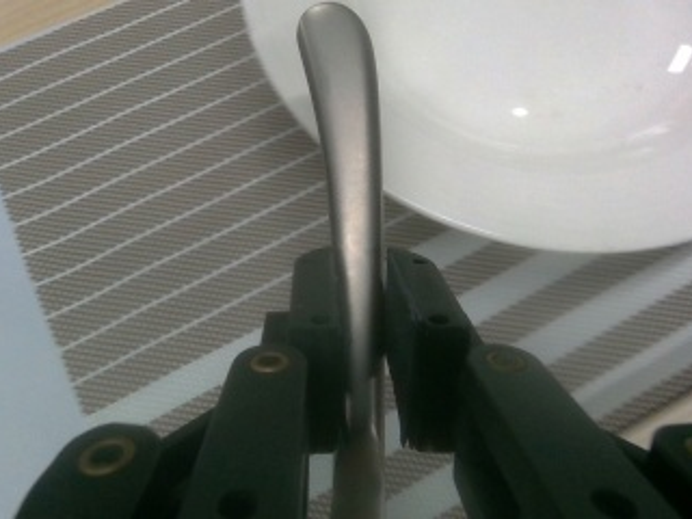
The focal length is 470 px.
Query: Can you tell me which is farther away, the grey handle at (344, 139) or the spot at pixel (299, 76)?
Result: the spot at pixel (299, 76)
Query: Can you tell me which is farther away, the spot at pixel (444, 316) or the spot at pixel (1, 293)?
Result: the spot at pixel (1, 293)
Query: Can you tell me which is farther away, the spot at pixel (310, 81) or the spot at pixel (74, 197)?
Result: the spot at pixel (74, 197)
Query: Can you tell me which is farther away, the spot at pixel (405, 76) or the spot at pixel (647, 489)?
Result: the spot at pixel (405, 76)
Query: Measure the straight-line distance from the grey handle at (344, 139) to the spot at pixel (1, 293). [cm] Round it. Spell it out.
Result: fourteen centimetres
